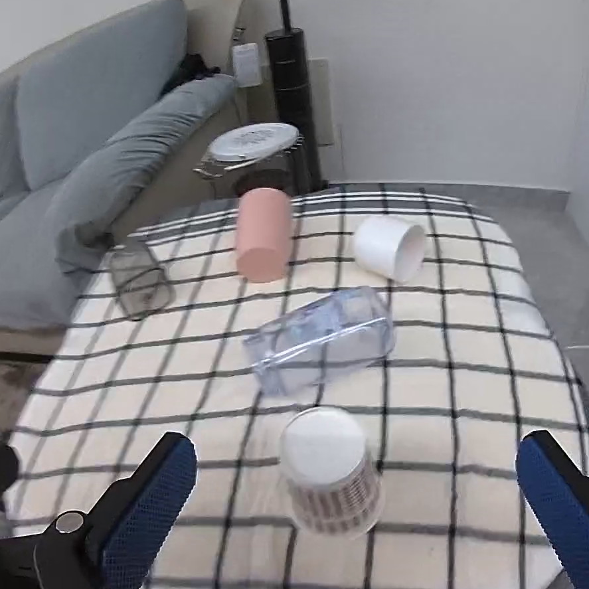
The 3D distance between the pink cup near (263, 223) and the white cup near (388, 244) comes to 154 mm.
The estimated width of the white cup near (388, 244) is 85 mm.
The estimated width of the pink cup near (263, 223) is 66 mm.
